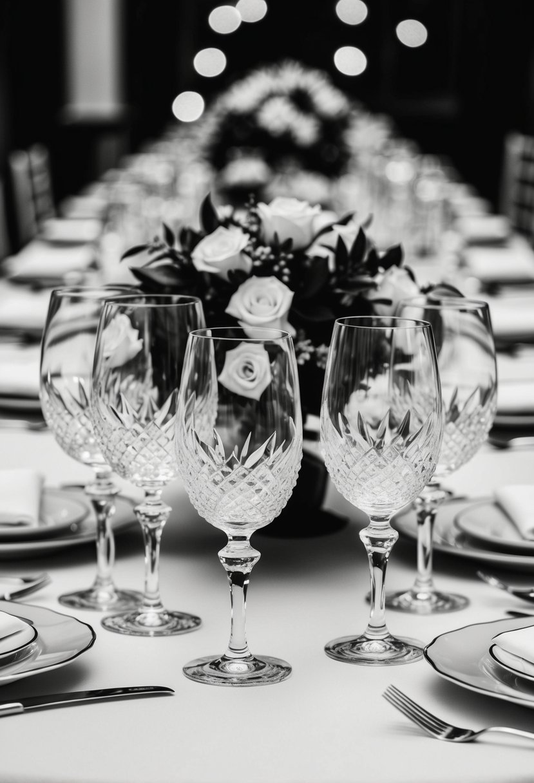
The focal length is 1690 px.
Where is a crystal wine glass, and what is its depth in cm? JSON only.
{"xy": [239, 465], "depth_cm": 102.0}
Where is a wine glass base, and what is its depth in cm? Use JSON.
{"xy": [237, 670], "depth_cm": 105.0}
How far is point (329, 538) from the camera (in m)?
1.33
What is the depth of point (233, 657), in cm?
105.7
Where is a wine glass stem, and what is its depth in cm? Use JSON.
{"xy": [152, 543], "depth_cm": 114.2}
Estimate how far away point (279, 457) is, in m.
1.02
